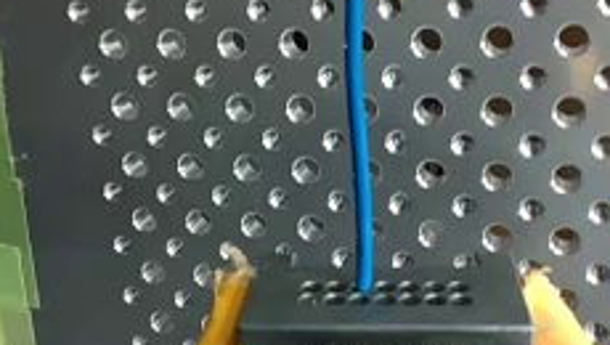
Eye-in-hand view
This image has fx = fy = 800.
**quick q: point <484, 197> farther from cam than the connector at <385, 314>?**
Yes.

